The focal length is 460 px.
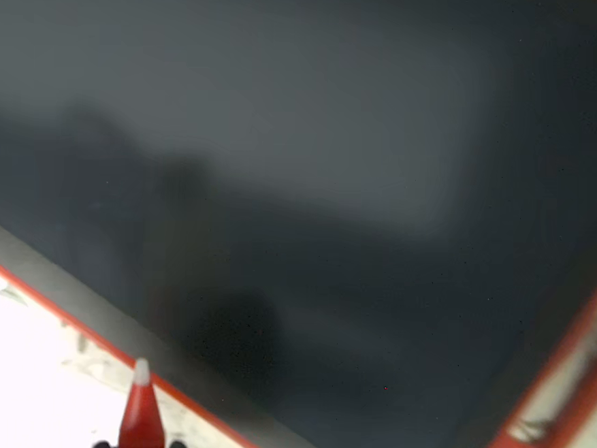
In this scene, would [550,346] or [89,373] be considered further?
[550,346]

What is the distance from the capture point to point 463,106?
13.9 centimetres

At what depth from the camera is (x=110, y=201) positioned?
4.66 inches

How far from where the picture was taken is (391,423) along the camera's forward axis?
0.140m

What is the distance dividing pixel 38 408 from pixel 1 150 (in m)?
0.071

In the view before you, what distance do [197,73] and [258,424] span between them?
9.2 centimetres

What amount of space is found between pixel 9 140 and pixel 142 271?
5.1cm

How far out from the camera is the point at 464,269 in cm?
14.1

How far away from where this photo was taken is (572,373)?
15.2 centimetres

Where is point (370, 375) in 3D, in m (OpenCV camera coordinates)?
(0.017, 0.038, 0.138)

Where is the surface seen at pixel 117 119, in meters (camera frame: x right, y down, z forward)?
(-0.049, -0.027, 0.118)

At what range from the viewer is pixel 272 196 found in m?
0.129

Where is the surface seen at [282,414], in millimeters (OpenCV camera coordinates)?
(-6, 49, 133)

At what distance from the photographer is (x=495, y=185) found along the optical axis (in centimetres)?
14.2

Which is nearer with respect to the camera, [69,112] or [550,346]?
[69,112]

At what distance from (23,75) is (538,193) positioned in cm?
14.0

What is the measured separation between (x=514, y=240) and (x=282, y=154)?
0.062 meters

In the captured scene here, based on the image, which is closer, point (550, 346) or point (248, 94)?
point (248, 94)

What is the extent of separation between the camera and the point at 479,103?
13.9 cm

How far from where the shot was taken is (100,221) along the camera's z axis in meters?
0.118
